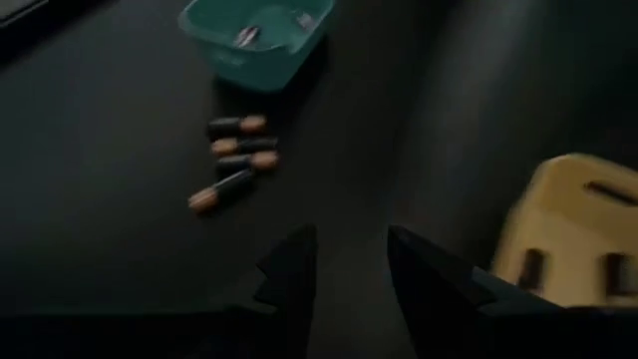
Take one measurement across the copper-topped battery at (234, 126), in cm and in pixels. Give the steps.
Physical size: about 5.2 cm
Endpoints: (207, 129), (266, 123)
Apparent size = sqrt((266 - 207)^2 + (129 - 123)^2) = 59 px
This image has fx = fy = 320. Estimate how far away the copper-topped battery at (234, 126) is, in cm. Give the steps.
Depth = focal length * physical size / apparent size = 320 * 5.2 / 59 = 28.2 cm
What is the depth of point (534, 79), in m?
0.34
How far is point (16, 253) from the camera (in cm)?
23.1
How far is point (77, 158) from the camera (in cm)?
27.5
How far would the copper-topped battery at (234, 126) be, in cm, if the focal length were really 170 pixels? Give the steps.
Depth = focal length * physical size / apparent size = 170 * 5.2 / 59 = 15.0 cm
